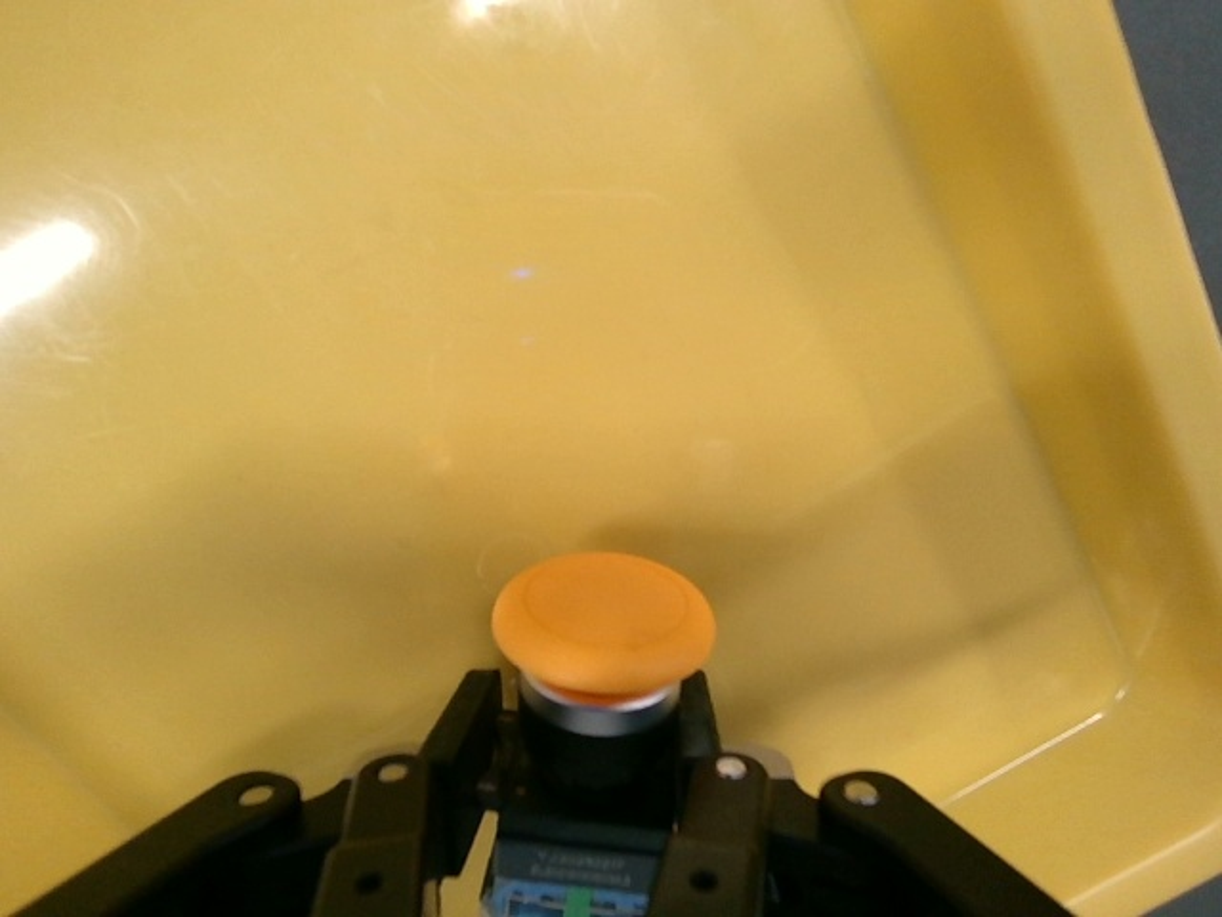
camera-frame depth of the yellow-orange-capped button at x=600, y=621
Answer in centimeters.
Around 12.8 cm
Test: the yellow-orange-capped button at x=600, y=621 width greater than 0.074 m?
No
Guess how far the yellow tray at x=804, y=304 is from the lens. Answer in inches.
Around 5.8 in
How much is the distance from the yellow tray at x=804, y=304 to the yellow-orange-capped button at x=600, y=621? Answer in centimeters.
Around 7.4 cm
